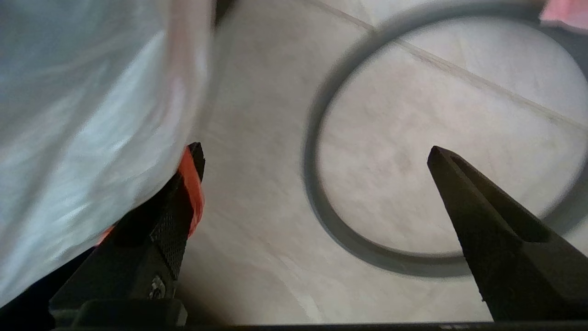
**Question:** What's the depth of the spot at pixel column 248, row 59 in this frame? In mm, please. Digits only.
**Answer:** 261

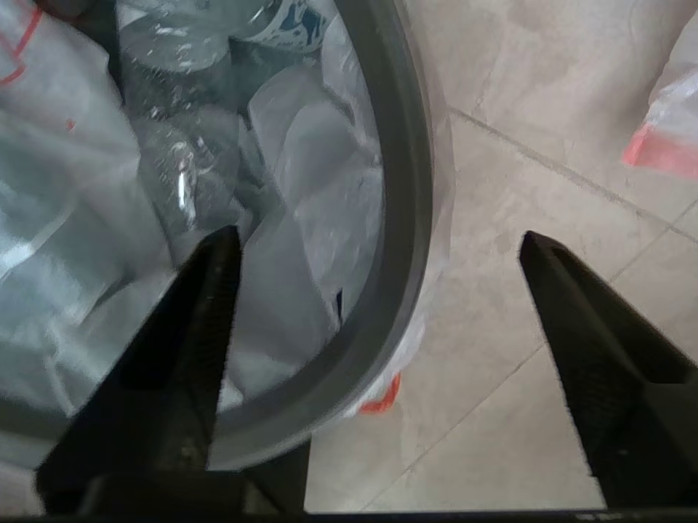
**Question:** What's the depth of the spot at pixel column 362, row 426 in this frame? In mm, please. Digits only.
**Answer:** 634

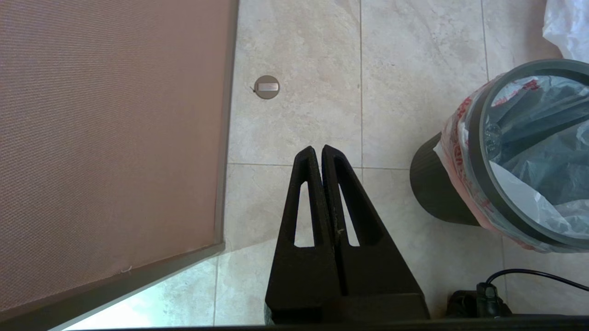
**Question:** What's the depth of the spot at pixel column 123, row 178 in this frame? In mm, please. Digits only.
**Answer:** 302

